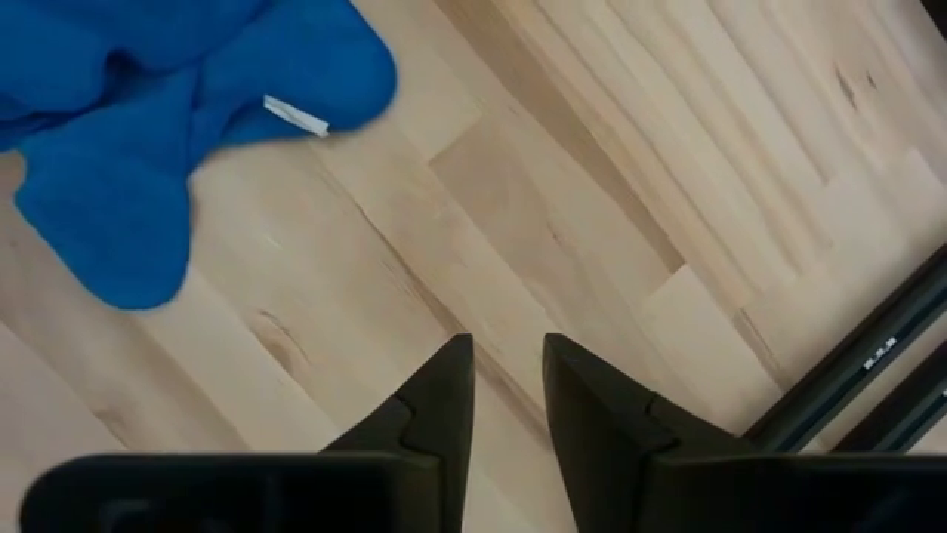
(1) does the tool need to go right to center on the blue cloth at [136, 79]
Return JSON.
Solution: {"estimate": false}
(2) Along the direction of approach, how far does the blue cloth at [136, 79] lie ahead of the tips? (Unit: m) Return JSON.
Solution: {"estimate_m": 0.165}
